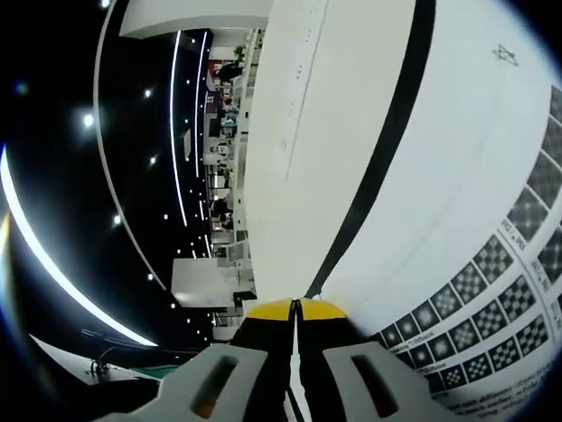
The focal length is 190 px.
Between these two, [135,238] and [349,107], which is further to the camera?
[135,238]

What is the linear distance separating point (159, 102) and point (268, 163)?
15.846 ft

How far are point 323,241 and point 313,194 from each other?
1.46 inches

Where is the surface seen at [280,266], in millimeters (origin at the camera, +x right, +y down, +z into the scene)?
(-1, 70, 237)

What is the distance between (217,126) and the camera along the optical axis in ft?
16.447

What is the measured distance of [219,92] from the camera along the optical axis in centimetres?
388.3

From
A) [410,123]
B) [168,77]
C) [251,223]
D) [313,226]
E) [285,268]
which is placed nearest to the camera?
[410,123]

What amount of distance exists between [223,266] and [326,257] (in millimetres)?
3722

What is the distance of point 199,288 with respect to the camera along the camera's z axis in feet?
12.496

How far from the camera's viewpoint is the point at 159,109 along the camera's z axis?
3355 mm

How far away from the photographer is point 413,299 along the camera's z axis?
0.045 m

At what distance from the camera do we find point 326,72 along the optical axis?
0.345 feet

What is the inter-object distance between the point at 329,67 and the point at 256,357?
0.538 ft

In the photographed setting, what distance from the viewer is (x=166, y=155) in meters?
4.040

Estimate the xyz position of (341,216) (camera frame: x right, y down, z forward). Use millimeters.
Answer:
(32, 3, 98)

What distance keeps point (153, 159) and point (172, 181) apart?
0.982 m

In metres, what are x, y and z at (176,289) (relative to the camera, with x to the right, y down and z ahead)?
(-2.493, 1.821, 3.742)

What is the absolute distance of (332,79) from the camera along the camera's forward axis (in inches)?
3.94

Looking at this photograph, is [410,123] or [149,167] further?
[149,167]

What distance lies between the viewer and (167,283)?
3.837 m

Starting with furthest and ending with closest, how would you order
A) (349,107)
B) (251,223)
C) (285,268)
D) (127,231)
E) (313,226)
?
(127,231) → (251,223) → (285,268) → (313,226) → (349,107)

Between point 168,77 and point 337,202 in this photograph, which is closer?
point 337,202

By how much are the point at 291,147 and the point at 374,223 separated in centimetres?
14.0
